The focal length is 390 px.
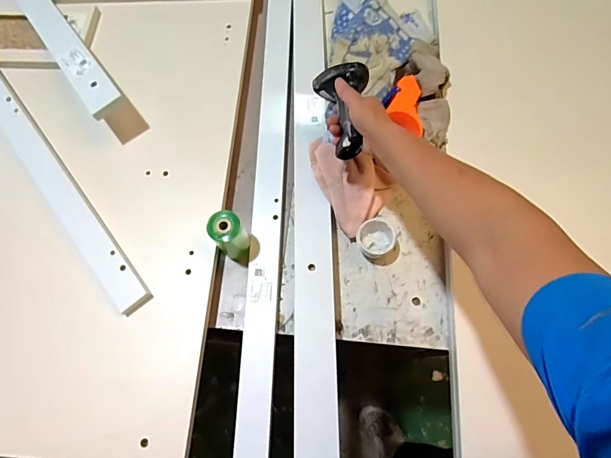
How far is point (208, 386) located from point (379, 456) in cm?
54.3

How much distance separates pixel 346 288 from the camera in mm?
609

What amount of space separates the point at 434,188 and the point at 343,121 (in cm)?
19.8

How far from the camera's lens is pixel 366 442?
44.10 inches

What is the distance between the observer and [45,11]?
0.717 metres

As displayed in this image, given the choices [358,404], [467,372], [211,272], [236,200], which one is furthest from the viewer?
[358,404]

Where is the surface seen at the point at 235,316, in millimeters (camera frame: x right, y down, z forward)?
(-108, 135, 602)

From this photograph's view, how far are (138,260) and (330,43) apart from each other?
52.9 centimetres

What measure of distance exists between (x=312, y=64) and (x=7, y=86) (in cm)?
54.9

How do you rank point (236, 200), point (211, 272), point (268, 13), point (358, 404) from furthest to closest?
point (358, 404) → point (268, 13) → point (236, 200) → point (211, 272)

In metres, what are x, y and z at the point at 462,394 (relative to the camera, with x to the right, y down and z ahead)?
(0.207, 0.219, 0.516)

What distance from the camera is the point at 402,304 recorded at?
1.958ft

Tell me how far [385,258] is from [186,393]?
1.167 feet

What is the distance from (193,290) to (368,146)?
1.078ft

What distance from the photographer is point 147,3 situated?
0.776 metres

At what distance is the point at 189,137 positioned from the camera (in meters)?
0.677

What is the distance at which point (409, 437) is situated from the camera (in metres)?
1.119

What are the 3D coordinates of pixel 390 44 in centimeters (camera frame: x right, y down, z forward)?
(14.9, -32.5, 68.5)

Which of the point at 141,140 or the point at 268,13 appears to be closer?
the point at 141,140

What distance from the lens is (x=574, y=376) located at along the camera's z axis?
0.219 m

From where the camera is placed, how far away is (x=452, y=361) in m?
0.560

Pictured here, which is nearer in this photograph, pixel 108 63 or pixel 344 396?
pixel 108 63

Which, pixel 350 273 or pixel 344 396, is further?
pixel 344 396
